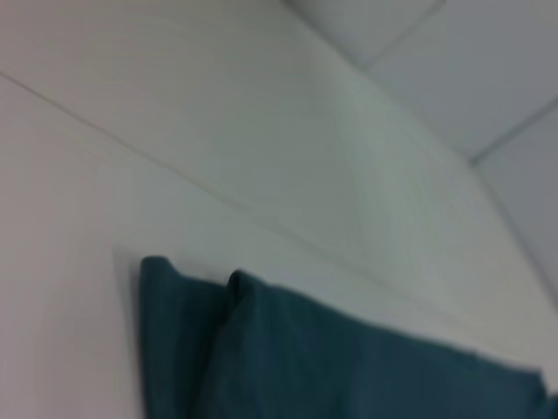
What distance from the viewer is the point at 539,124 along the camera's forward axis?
42.51 inches

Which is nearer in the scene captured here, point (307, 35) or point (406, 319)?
point (406, 319)

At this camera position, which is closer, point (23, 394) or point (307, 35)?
point (23, 394)

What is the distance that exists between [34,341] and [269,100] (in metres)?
0.394

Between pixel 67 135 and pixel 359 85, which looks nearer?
pixel 67 135

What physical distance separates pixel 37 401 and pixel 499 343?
0.545 meters

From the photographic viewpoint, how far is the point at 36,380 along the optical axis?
209mm

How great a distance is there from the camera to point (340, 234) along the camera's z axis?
19.25 inches

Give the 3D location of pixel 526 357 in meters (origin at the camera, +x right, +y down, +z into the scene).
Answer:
(0.310, 0.177, 0.657)

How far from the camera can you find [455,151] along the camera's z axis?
1.132m

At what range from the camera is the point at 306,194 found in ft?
1.603

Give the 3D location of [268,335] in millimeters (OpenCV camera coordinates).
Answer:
(-3, 75, 323)

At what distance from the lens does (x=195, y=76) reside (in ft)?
1.538

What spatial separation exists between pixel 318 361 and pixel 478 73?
82.9cm

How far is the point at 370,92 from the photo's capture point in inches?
36.22

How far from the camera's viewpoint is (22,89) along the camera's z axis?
30.0 cm

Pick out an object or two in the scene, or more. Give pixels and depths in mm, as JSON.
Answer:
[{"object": "blue shirt", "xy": [331, 367], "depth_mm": 349}]

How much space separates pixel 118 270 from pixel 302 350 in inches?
5.19
